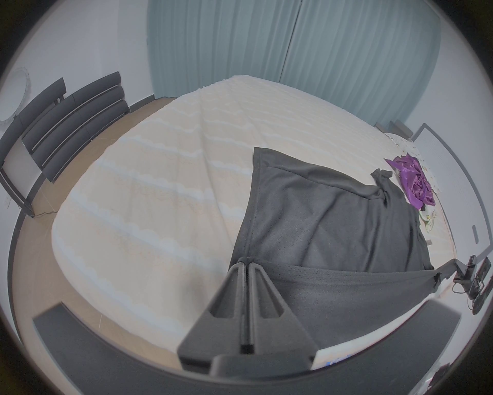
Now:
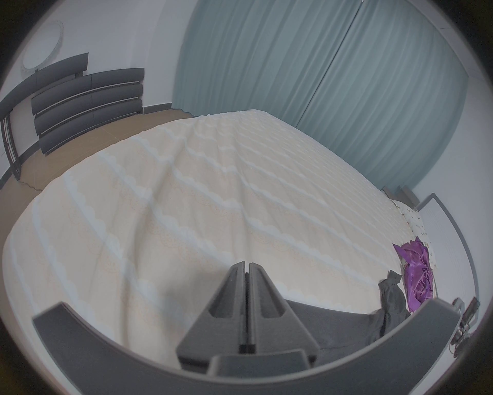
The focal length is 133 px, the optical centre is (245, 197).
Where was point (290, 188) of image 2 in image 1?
[282, 118]
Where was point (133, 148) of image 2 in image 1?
[167, 114]
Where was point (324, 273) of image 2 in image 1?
[317, 156]
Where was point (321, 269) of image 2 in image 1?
[314, 154]
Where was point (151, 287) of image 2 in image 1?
[218, 161]
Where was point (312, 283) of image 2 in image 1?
[310, 158]
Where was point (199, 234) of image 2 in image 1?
[235, 139]
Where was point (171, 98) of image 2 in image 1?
[153, 89]
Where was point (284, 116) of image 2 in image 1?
[265, 75]
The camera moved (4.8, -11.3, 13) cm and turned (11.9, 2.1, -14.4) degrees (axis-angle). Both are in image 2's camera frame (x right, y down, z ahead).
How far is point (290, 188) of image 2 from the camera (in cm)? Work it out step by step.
Same point in image 1: (282, 118)
Lens distortion: too large to triangulate
Depth by eye ≈ 29.7 cm
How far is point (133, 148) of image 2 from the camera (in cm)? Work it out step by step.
Same point in image 1: (167, 114)
Lens distortion: too large to triangulate
Depth by eye ≈ 19.8 cm
